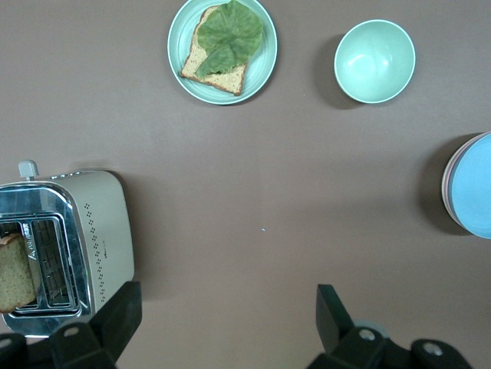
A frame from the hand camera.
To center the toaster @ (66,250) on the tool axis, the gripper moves 26 cm to the left and 6 cm down.
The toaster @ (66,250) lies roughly 39 cm from the fingertips.
